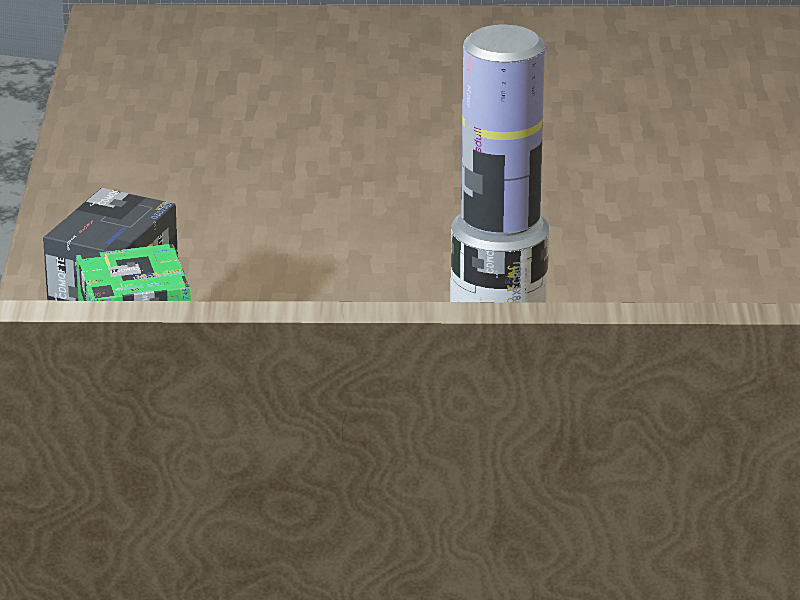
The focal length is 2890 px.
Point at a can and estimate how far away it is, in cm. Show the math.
Position in the image: (502, 129)
Edge pixels: (501, 235), (504, 25)
Size in the image = sqrt((504 - 501)**2 + (235 - 25)**2) = 210 px
Actual size ~ 14.0 cm
Distance = focal length * actual size / size in the image = 2890 * 14.0 / 210 = 192.7 cm
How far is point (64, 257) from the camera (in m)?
2.219
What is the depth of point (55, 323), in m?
1.351
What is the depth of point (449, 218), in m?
2.625
